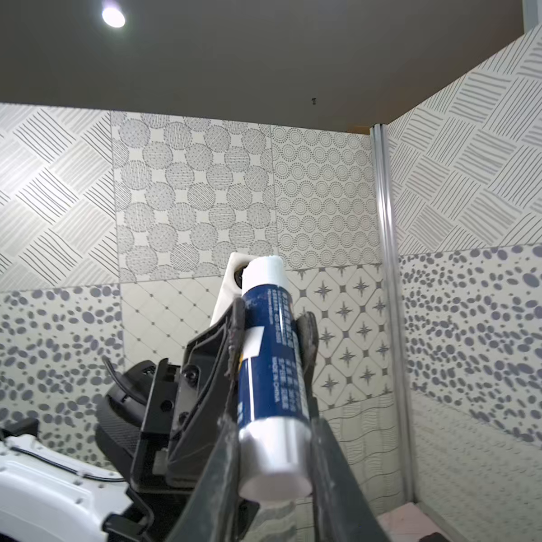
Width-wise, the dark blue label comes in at 21 millimeters.
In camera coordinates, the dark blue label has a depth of 105 millimeters.
